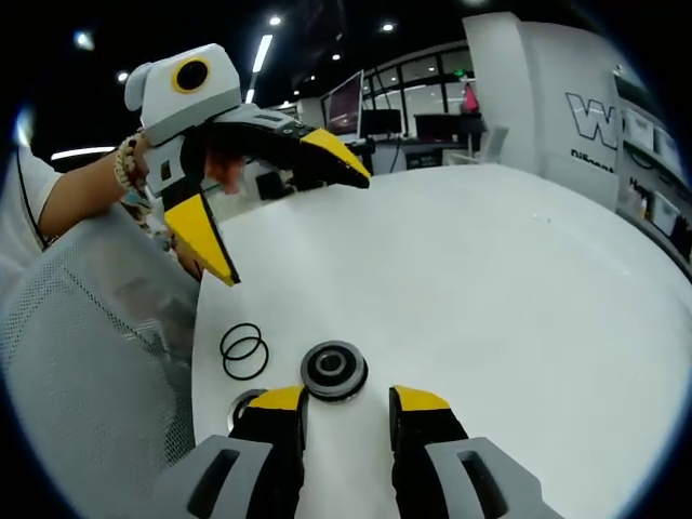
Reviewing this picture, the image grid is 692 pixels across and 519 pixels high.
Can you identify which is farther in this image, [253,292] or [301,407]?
[253,292]

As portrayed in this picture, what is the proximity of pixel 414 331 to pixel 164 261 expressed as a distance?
31.9 cm

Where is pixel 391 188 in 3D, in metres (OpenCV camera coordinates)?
(0.092, -0.183, 0.464)

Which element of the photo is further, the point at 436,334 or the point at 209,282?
the point at 209,282

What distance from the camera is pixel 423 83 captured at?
2346 millimetres

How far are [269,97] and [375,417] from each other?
491.9 centimetres

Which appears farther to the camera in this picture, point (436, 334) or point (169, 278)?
point (169, 278)

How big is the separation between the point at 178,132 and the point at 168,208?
70mm

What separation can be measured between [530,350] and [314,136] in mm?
219

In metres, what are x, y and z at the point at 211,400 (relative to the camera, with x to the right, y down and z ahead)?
(-0.108, 0.100, 0.135)

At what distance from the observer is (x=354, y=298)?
20.9 cm

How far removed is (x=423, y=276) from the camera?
0.22 m

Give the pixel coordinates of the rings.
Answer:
(243, 351)

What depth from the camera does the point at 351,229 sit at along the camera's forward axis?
324mm

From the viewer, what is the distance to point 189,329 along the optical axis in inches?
8.71

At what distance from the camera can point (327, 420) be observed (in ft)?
0.40

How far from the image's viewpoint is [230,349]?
17.6cm

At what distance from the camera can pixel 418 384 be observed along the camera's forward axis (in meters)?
0.13
